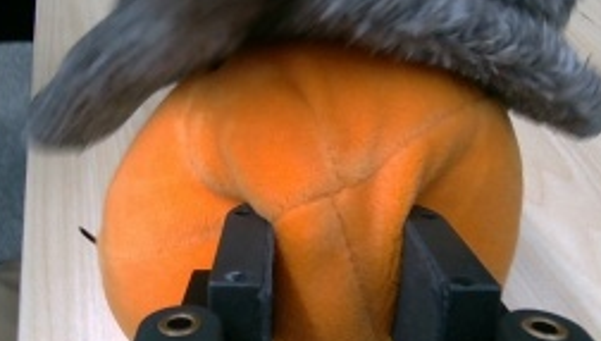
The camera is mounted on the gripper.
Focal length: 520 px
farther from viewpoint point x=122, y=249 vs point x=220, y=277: point x=122, y=249
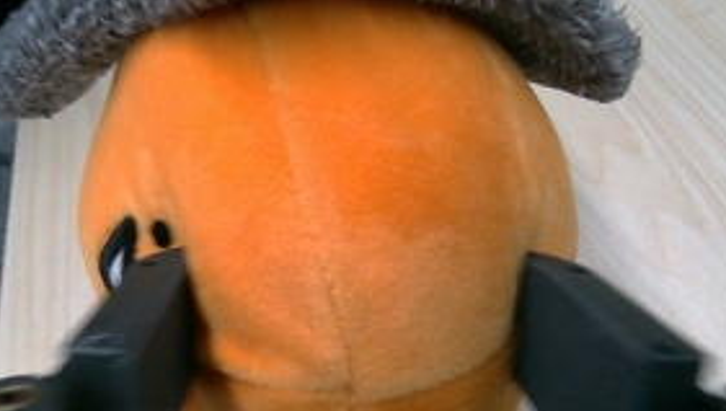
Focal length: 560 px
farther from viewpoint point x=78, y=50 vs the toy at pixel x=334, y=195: point x=78, y=50
